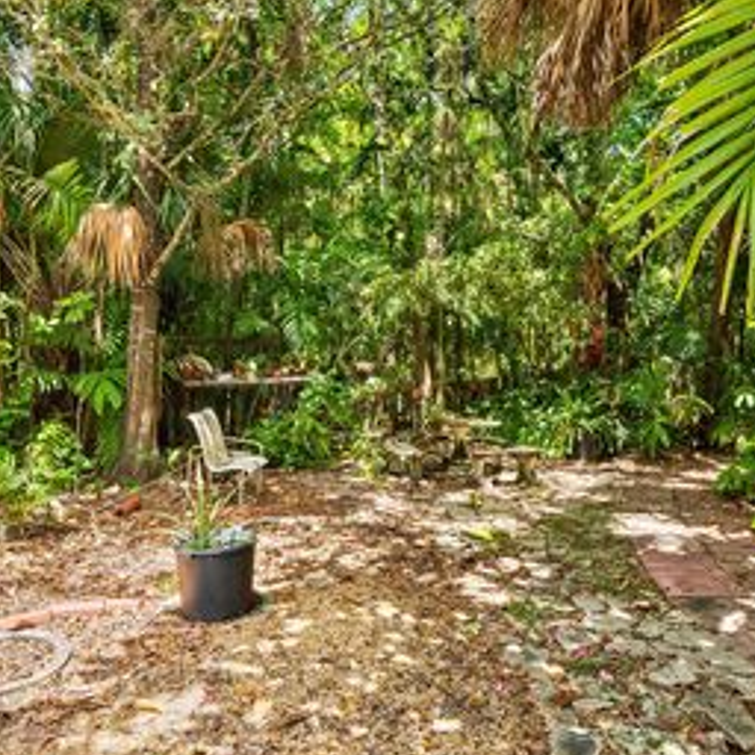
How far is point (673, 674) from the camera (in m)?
2.727
